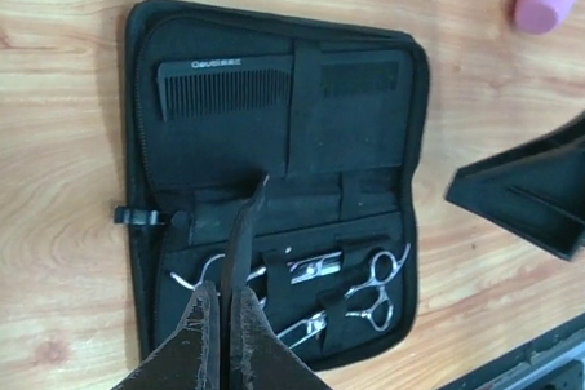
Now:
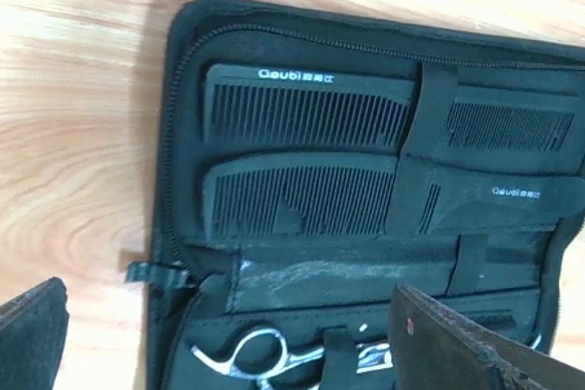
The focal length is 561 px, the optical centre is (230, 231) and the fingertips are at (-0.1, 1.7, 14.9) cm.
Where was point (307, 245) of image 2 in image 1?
[238, 187]
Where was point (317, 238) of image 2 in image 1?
[244, 181]
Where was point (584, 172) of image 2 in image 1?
[413, 113]
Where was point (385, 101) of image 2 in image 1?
[276, 72]
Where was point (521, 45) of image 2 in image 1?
[355, 28]
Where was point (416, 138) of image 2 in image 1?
[299, 98]
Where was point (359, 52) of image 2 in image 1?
[254, 36]
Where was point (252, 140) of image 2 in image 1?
[195, 114]
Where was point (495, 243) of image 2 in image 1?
[364, 177]
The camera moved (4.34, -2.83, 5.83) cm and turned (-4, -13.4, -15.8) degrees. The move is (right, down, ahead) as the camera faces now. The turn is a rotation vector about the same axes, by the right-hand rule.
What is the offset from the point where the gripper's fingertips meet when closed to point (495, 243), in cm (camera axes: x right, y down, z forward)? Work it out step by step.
In image 1: (364, 177)
Lens distortion: small
Corrected for the turn = (364, 177) rotated by (4, 13.4, 15.8) degrees = (531, 192)
Parallax in y = 192 - 243 = -51 px
Pixels from centre = 192 - 231 = -39 px
Depth = (focal length * move down - pixels from centre * move ahead) / parallax = (561 * (-2.83) - (-39) * 5.83) / (-51) = (-1587.63 - (-227.37)) / (-51) = -1360.26 / (-51) = 26.7 cm
Right of the camera = (x - centre x) * depth / focal length = (495 - 230) * 26.7 / 561 = 12.6 cm
Down from the camera = (y - centre y) * depth / focal length = (243 - 231) * 26.7 / 561 = 0.6 cm
Offset = (right, down, depth) - fingertips = (12.6, 0.6, 26.7) - (-0.1, 1.7, 14.9) = (12.7, -1.1, 11.8) cm
Between the fingers? no
